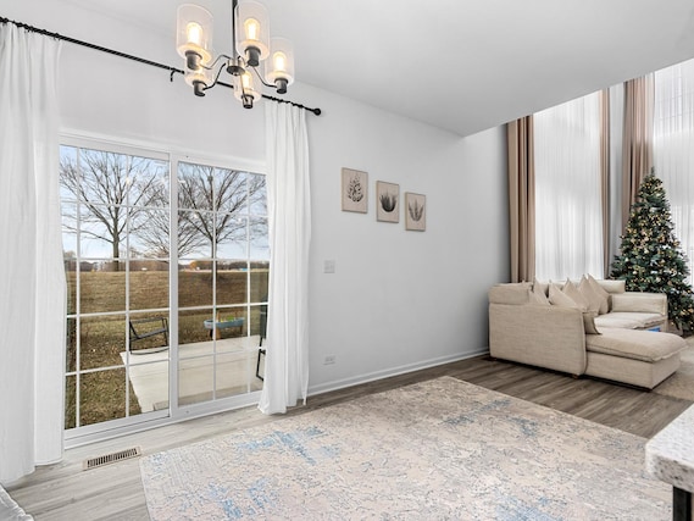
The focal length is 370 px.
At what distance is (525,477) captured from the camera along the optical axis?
2095mm

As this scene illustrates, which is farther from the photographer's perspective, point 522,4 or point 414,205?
point 414,205

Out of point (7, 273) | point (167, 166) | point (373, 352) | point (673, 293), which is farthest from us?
point (673, 293)

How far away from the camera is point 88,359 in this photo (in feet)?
8.31

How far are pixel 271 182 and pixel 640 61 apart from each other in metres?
3.09

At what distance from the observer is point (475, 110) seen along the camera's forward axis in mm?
3995

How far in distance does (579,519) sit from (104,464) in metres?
2.61

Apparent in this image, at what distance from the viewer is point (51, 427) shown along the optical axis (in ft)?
7.26

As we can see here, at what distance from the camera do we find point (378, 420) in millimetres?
2862

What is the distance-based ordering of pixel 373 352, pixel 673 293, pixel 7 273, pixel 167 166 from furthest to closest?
1. pixel 673 293
2. pixel 373 352
3. pixel 167 166
4. pixel 7 273

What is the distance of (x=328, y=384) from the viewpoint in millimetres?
3548

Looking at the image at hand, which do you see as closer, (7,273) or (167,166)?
(7,273)

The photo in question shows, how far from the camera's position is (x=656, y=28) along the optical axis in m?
2.59

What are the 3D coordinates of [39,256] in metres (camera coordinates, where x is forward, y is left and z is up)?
(2.19, 1.83, 0.02)

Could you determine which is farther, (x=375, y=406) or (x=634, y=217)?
(x=634, y=217)

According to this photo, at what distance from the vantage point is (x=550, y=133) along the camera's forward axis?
604 cm

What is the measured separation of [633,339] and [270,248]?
11.5 ft

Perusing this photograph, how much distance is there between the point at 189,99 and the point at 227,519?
9.08 feet

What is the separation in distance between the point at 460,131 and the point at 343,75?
1.96m

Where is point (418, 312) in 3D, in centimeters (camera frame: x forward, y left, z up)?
(430, -82, -60)

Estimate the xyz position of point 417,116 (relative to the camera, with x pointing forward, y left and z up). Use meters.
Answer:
(4.19, -0.79, 1.61)

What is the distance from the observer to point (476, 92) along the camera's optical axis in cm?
358

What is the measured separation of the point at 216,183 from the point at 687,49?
3733mm
